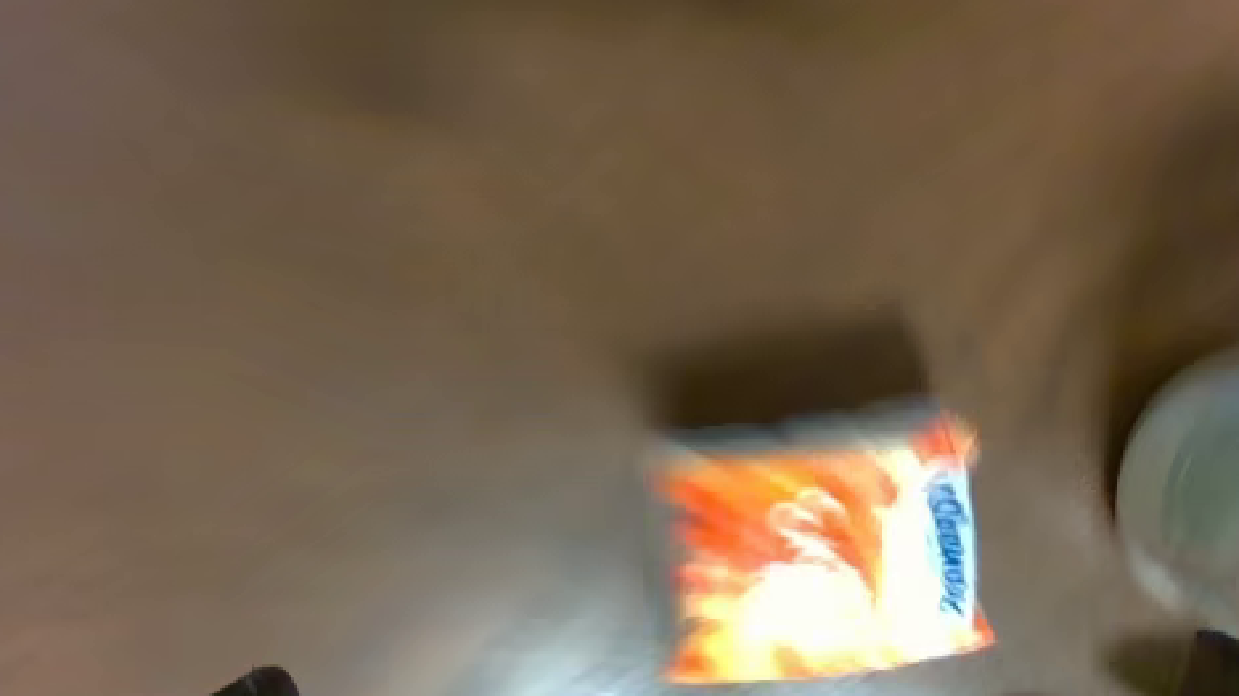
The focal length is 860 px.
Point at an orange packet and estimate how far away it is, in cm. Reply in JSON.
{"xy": [824, 527], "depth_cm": 17.7}
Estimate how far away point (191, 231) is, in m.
0.187
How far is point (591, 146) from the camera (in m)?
0.191
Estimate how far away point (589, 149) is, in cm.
19.1
